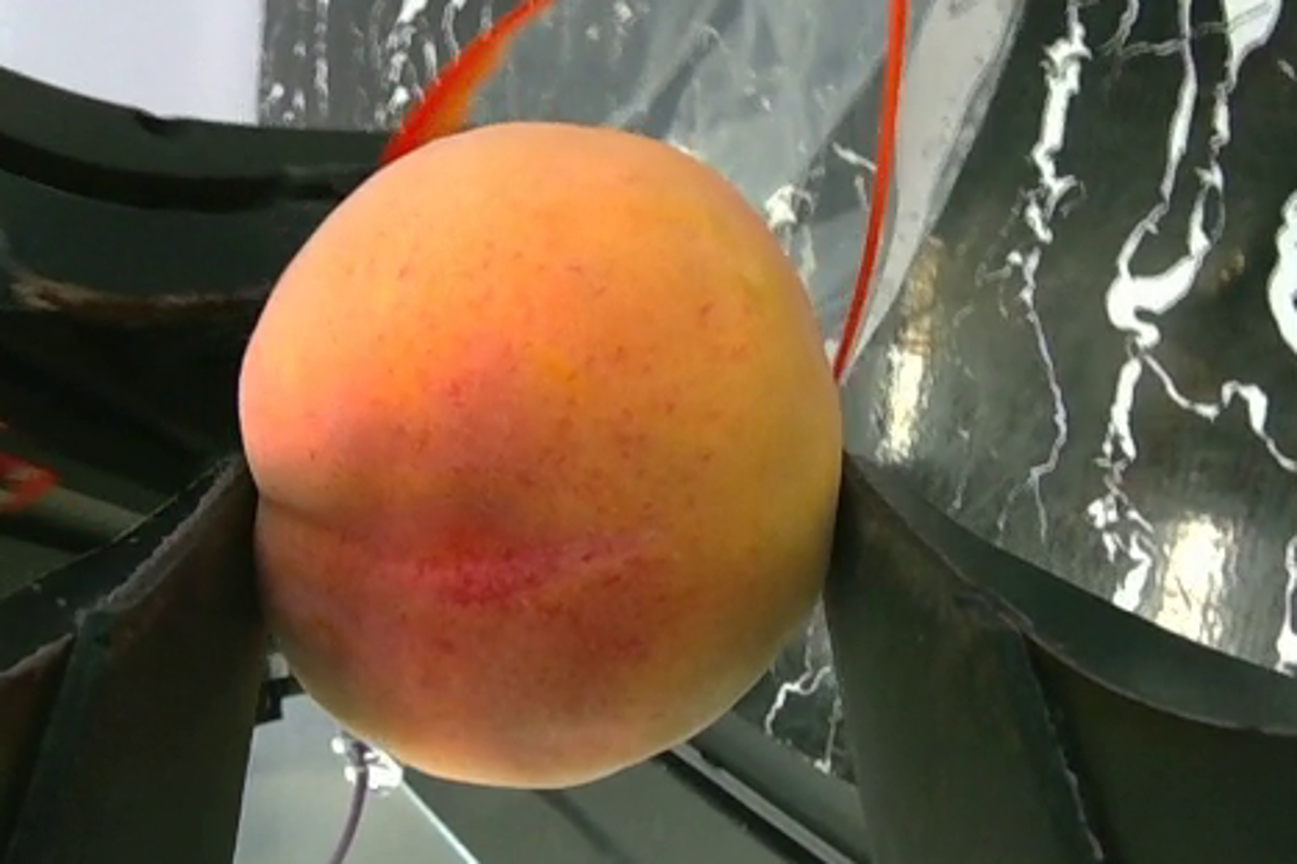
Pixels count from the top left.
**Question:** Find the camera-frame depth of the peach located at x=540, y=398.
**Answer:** Roughly 10.7 cm

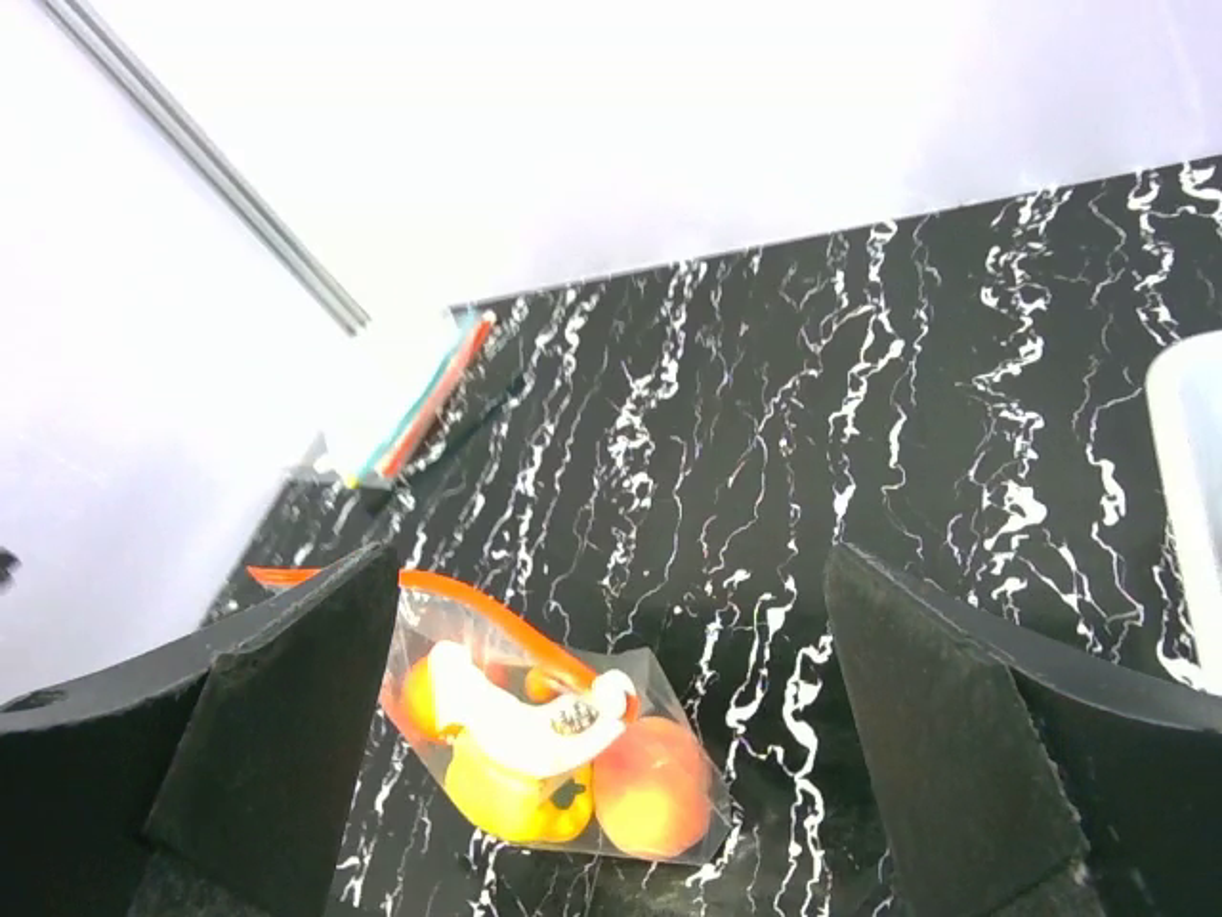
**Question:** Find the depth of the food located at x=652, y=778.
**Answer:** Roughly 44.5 cm

